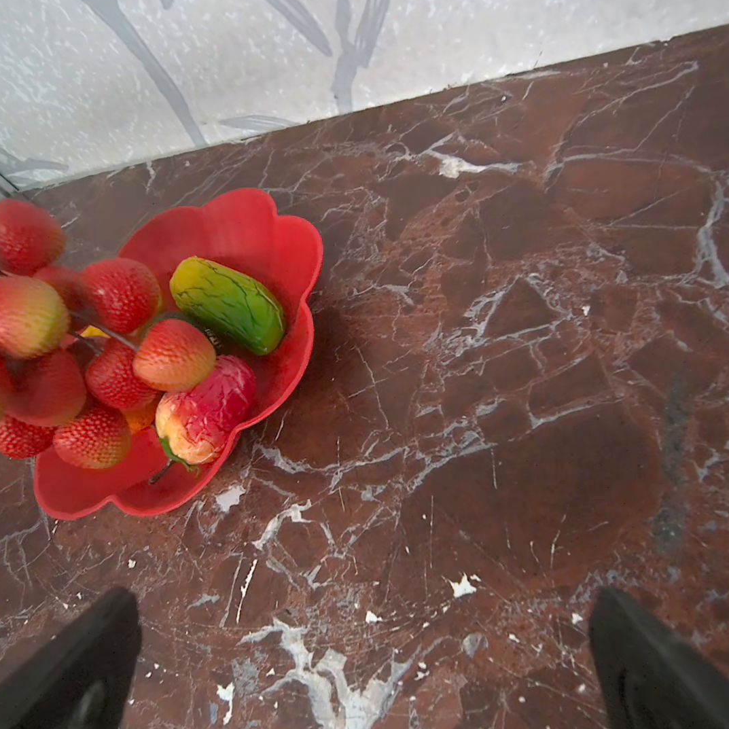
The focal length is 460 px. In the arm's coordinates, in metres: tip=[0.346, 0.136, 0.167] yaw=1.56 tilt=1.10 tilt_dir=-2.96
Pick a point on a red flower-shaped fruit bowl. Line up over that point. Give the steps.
Red flower-shaped fruit bowl: at (234, 232)
Where the gripper would land: (477, 648)
Error right in the picture ≈ -0.153 m
Error up in the picture ≈ 0.282 m
Picture right, in the arm's axes = (cos(yaw), sin(yaw)) = (cos(1.56), sin(1.56)) = (0.011, 1.000)
Picture up, in the arm's axes = (-sin(yaw), cos(yaw)) = (-1.000, 0.011)
Move = error right · picture right + error up · picture up = -0.153 · (0.011, 1.000) + 0.282 · (-1.000, 0.011) = (-0.284, -0.150) m
Goal = tip + move = (0.346, 0.136) + (-0.284, -0.150) = (0.062, -0.014) m
Length of the move = √((-0.284)² + (-0.150)²) = 0.321 m
Lined up before moving (within 0.02 m)? 0.321 ≥ 0.02, so no
